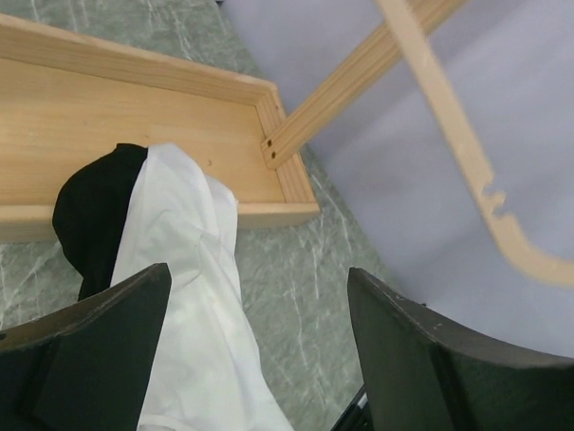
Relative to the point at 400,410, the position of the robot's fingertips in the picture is higher.
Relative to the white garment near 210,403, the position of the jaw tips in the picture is higher.
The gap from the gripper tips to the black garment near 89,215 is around 255 millimetres.
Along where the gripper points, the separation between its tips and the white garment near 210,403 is 18 millimetres.
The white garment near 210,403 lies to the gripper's left.
